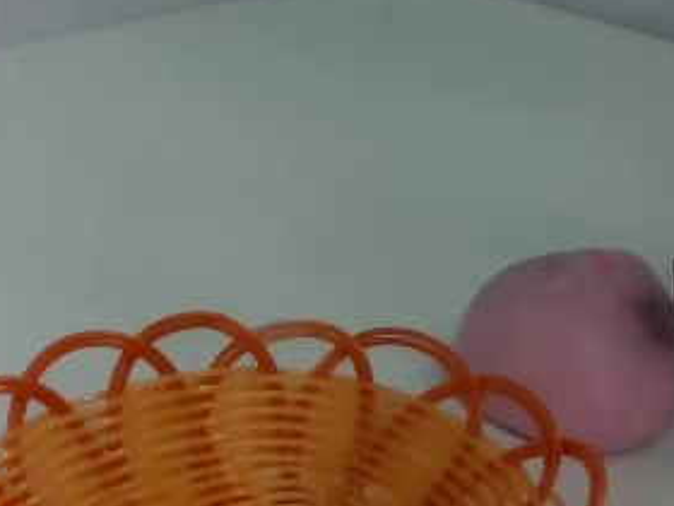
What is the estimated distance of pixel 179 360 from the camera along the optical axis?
41.0 cm

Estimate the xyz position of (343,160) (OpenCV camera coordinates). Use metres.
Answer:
(0.002, -0.037, 0.587)

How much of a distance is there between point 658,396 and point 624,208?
204 mm

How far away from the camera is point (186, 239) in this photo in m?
0.487

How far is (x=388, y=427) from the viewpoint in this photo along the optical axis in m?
0.351

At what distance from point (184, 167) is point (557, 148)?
185 millimetres

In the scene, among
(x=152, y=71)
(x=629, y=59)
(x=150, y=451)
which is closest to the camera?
(x=150, y=451)

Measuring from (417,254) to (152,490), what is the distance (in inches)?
8.19

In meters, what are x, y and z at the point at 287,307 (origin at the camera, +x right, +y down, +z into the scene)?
(-0.015, 0.017, 0.454)

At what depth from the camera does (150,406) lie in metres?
0.331

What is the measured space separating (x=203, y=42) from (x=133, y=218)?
22.3cm

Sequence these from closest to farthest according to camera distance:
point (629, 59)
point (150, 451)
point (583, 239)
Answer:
point (150, 451) < point (583, 239) < point (629, 59)

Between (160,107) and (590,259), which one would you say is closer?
(590,259)

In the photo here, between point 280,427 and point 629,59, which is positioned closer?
point 280,427

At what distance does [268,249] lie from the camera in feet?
1.613

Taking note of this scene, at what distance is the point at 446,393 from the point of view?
0.351 m

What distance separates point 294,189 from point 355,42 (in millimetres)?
220

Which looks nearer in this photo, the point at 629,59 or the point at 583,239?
the point at 583,239

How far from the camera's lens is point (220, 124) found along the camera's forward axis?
600 millimetres

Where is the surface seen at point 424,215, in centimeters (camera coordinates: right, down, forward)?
(3.3, -1.4, 54.9)

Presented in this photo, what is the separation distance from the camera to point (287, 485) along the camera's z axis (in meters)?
0.343

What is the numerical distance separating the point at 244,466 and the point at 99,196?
0.190 metres

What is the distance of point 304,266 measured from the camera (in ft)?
1.590
